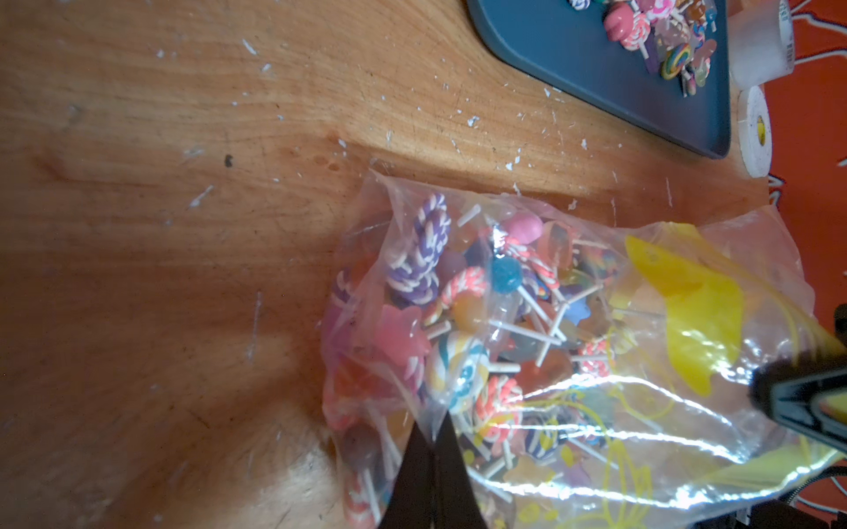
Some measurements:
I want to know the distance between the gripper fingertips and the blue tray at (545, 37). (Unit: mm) My estimate: 211 mm.
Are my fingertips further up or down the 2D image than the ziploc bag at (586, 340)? The fingertips are further down in the 2D image.
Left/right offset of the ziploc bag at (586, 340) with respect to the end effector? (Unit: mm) Something like 63 mm to the right.
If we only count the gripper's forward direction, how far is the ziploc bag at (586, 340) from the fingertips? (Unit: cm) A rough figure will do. 3 cm more.
